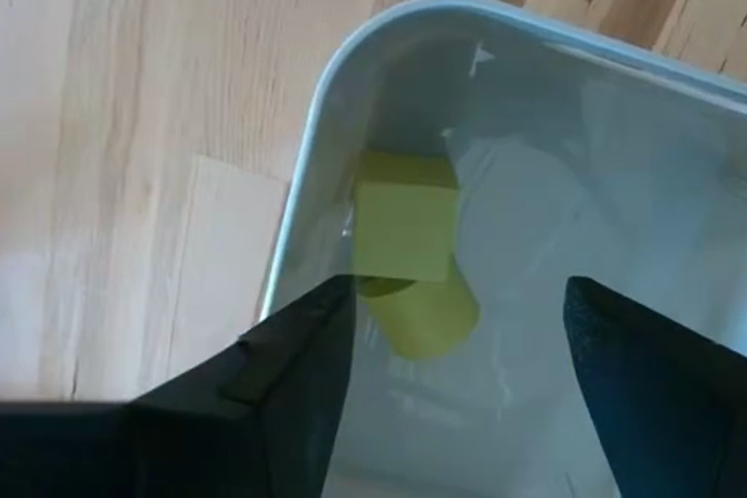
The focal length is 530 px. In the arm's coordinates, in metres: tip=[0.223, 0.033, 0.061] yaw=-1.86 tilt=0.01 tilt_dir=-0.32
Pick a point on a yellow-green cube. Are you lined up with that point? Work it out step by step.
Yellow-green cube: at (406, 215)
Where the gripper would land: (458, 229)
Offset right in the picture ~ -0.015 m
Offset up in the picture ~ 0.004 m
Picture right, in the arm's axes = (cos(yaw), sin(yaw)) = (cos(-1.86), sin(-1.86)) = (-0.285, -0.958)
Picture up, in the arm's axes = (-sin(yaw), cos(yaw)) = (0.958, -0.285)
Move = offset right * picture right + offset up * picture up = -0.015 * (-0.285, -0.958) + 0.004 * (0.958, -0.285) = (0.008, 0.013) m
Goal = tip + move = (0.223, 0.033) + (0.008, 0.013) = (0.231, 0.046) m
Distance to move = sqrt(0.008**2 + 0.013**2) = 0.015 m
Lined up (within 0.02 m)? 0.015 < 0.02, so yes
